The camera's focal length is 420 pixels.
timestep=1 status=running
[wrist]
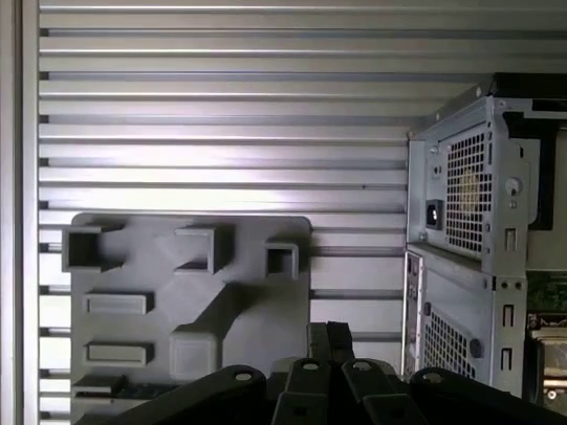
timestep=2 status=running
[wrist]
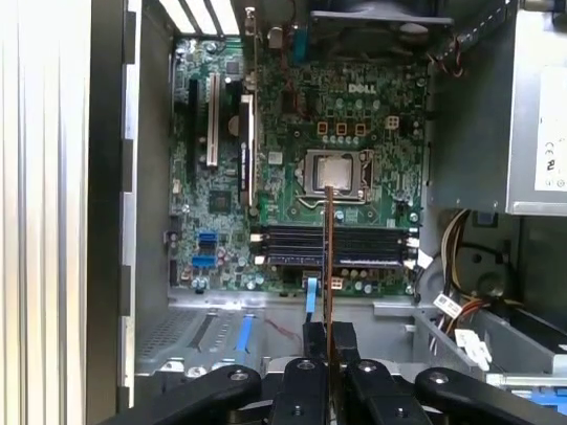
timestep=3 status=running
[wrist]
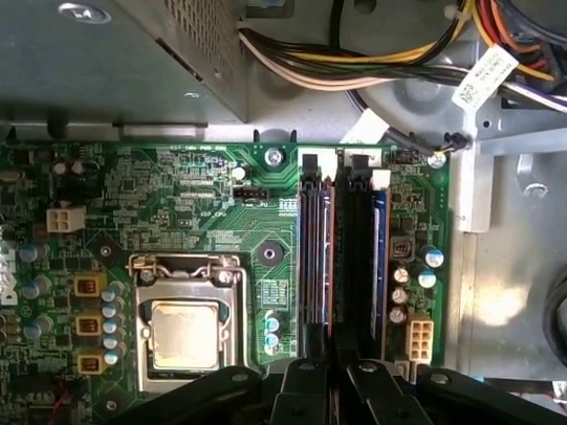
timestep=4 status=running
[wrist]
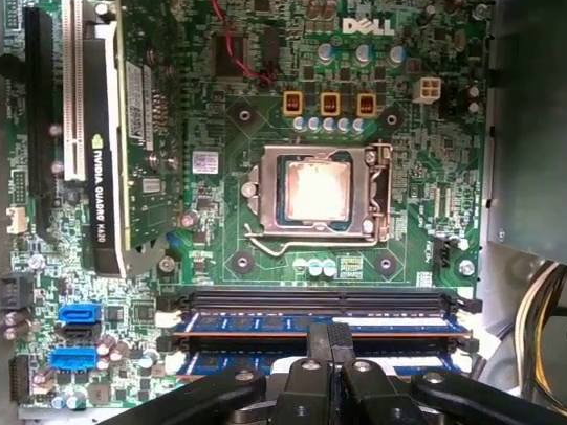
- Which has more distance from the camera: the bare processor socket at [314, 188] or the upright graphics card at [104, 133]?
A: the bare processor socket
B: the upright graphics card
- A
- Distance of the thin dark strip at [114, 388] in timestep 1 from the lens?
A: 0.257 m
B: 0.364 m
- B
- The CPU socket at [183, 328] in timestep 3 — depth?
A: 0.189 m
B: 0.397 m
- A
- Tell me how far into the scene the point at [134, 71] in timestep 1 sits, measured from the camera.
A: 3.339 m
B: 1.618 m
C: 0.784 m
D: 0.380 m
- D
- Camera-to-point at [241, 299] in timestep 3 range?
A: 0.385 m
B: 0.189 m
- B
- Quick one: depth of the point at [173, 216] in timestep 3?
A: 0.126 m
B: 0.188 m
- B
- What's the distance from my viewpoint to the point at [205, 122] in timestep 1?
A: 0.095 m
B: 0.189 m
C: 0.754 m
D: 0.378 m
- D
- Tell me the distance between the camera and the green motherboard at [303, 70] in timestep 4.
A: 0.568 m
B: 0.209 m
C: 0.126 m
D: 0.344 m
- B
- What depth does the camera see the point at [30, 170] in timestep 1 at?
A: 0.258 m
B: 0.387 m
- B
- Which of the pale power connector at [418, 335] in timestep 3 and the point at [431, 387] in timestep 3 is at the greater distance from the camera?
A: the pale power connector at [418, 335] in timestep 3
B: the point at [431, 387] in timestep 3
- A
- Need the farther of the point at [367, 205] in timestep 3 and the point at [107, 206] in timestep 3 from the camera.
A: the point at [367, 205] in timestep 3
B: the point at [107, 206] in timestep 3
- B
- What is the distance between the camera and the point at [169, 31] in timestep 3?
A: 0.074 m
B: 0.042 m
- A
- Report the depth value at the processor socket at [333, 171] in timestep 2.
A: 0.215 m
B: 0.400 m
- B
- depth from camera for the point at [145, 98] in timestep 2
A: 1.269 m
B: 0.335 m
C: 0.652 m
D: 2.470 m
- B
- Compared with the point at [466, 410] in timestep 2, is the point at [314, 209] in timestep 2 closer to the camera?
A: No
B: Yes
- A
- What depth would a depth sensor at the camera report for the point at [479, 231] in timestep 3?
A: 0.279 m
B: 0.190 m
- B
